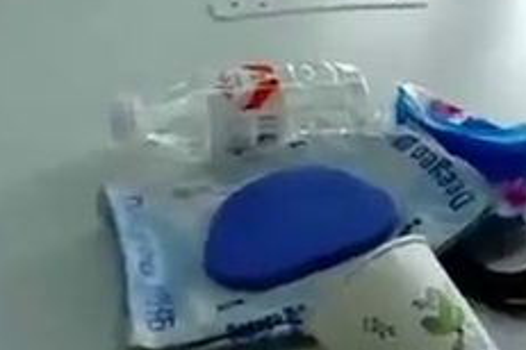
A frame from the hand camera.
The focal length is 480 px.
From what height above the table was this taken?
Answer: 211 mm
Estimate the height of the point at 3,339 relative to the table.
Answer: 0 mm
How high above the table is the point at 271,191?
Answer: 17 mm
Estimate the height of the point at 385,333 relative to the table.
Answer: 53 mm
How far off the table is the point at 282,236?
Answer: 17 mm
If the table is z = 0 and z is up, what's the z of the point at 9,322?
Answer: 0 mm
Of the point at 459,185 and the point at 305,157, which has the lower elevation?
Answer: The point at 305,157
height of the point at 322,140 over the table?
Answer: 20 mm
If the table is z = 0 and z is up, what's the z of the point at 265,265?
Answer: 15 mm
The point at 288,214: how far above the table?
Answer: 17 mm
